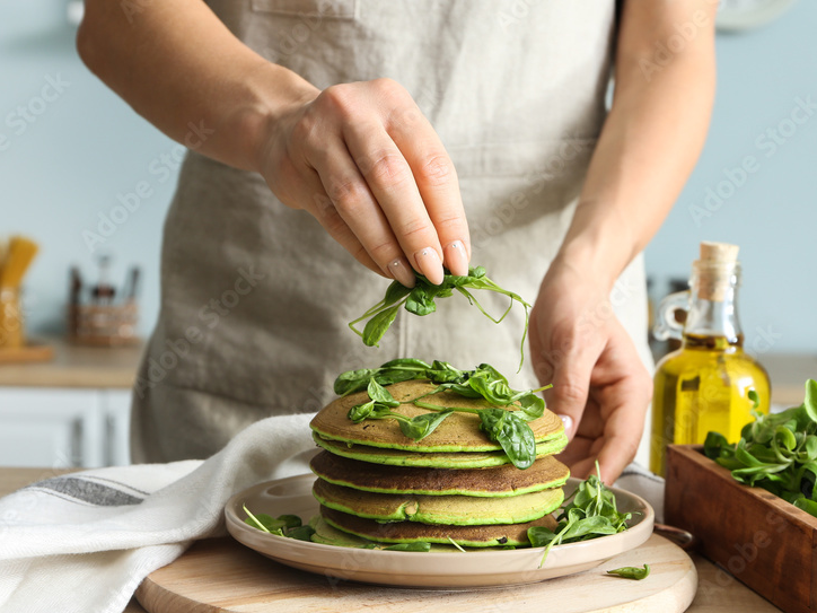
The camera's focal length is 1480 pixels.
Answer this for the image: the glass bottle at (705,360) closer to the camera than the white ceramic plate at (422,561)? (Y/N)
N.
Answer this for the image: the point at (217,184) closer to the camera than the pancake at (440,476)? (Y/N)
N.
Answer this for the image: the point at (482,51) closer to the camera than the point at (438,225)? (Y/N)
N.
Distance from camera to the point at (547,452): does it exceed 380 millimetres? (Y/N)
Y.
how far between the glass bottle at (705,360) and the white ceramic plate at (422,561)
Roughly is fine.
That's roughly 357 millimetres.
